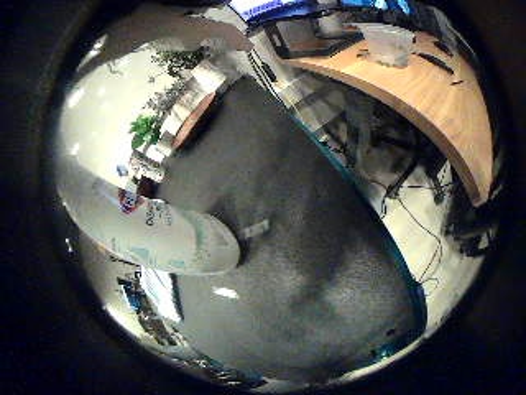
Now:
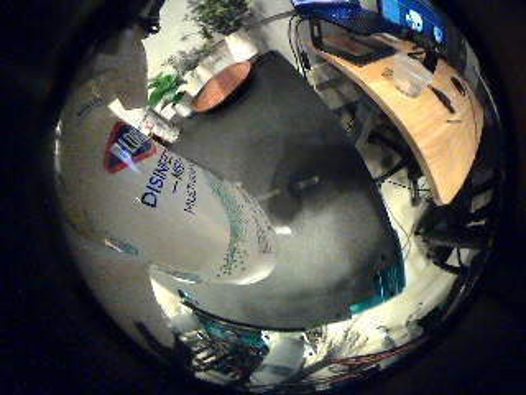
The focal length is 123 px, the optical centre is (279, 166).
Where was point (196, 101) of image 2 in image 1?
[175, 139]
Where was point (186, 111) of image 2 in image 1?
[169, 149]
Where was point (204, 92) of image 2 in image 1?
[181, 129]
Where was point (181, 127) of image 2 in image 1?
[167, 166]
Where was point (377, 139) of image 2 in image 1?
[381, 141]
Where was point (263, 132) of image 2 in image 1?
[217, 163]
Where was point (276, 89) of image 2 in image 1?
[237, 111]
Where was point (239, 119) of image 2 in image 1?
[202, 152]
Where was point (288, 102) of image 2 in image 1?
[244, 121]
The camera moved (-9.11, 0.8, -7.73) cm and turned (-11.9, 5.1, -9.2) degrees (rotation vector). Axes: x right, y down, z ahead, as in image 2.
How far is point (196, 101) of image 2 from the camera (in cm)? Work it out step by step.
Same point in image 1: (175, 139)
Lens distortion: too large to triangulate
Depth by eye ≈ 40.4 cm
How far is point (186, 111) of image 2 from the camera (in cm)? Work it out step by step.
Same point in image 1: (169, 149)
Lens distortion: too large to triangulate
Depth by eye ≈ 39.9 cm
